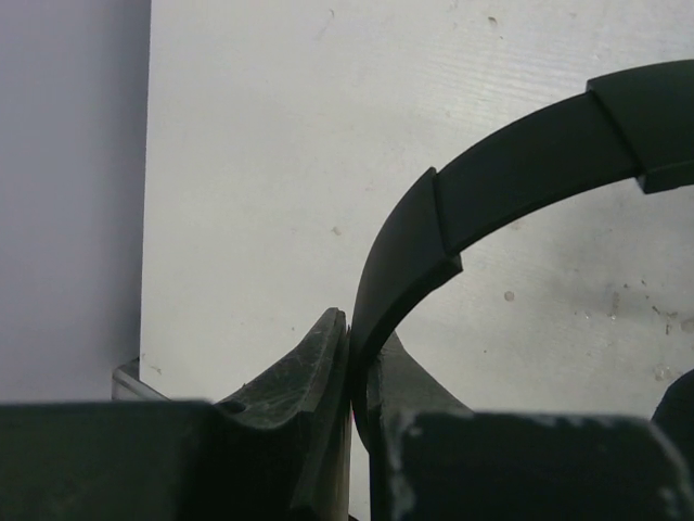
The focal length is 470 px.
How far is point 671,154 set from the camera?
67 millimetres

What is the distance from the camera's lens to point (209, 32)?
39.4cm

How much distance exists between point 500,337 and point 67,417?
0.30m

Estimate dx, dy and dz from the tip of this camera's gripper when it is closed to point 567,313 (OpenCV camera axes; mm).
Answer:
(132, 14, 130)

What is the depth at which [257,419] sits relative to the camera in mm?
68

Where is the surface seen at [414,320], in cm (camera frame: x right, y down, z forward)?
(5.0, 4.4, 33.9)

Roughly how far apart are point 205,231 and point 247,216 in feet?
0.19

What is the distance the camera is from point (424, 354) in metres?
0.34

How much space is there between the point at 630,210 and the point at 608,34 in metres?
0.10

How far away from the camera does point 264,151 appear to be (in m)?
0.39

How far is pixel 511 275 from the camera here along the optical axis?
295 millimetres

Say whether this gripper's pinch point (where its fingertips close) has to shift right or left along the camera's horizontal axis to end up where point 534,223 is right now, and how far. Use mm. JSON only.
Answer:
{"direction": "right", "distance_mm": 111}

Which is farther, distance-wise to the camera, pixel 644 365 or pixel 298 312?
pixel 298 312

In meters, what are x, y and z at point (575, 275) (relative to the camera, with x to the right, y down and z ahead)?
(0.137, 0.009, 0.274)

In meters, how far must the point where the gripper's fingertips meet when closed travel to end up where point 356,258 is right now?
0.21

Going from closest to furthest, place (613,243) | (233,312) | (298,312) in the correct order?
(613,243) < (298,312) < (233,312)

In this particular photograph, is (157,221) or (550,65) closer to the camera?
(550,65)

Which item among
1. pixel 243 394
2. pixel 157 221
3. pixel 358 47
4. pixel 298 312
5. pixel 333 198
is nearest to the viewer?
pixel 243 394

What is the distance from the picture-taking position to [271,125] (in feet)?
1.24

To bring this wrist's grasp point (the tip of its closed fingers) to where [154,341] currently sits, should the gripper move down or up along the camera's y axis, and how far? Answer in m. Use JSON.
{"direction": "down", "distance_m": 0.069}

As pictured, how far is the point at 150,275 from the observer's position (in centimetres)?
49.7

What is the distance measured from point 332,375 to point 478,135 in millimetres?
238

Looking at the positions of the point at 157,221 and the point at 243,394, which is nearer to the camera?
the point at 243,394

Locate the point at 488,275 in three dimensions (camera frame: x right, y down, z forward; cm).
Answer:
(9.3, 1.0, 30.3)

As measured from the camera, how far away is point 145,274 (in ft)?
1.65

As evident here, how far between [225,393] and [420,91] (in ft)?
1.11

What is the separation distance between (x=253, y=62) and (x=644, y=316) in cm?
33.0
